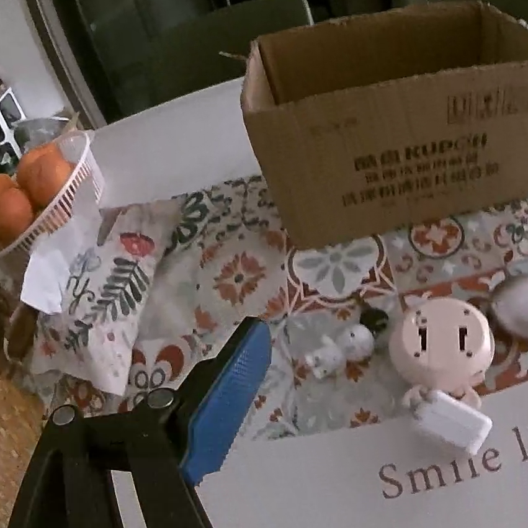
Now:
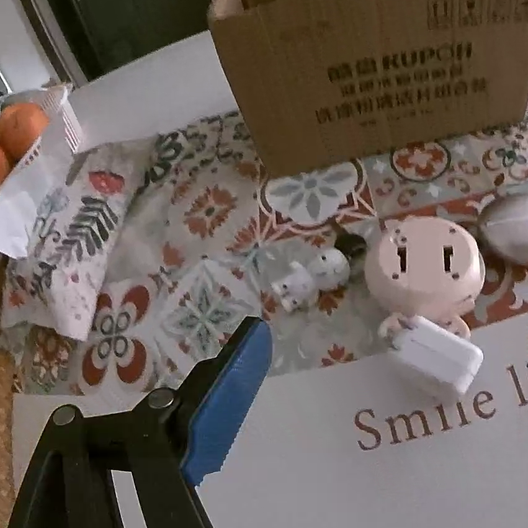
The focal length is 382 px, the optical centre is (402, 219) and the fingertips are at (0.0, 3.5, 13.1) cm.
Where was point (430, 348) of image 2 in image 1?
[447, 417]
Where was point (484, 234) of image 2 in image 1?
[494, 311]
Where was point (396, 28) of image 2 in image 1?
[418, 123]
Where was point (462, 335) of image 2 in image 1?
[474, 405]
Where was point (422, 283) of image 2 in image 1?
[440, 361]
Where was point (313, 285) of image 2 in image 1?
[342, 358]
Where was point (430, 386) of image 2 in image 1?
[446, 446]
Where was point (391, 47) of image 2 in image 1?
[413, 140]
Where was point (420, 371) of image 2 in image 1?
[438, 436]
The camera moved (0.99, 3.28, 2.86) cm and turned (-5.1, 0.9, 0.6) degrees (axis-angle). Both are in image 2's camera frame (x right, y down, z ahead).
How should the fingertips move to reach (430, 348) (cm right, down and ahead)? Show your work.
In image 1: (447, 417)
Lens distortion: too large to triangulate
Depth by eye ≈ 17.4 cm
Right of the camera ≈ 1.3 cm
Down from the camera ≈ 6.1 cm
From the fingertips = (right, down, depth) - fingertips = (1.3, 6.1, 17.4) - (0.0, 3.5, 13.1) = (1.3, 2.6, 4.3) cm
If I closed now, would that point be between the fingertips? no
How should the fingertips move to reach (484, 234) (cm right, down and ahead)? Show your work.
In image 1: (494, 311)
Lens distortion: too large to triangulate
Depth by eye ≈ 23.9 cm
Right of the camera = (x - centre x) × depth / focal length = (484 - 402) × 23.9 / 382 = 5.1 cm
Down from the camera = (y - centre y) × depth / focal length = (234 - 219) × 23.9 / 382 = 0.9 cm
From the fingertips = (right, down, depth) - fingertips = (5.1, 0.9, 23.9) - (0.0, 3.5, 13.1) = (5.1, -2.6, 10.8) cm
If I closed now, would that point be between the fingertips? no
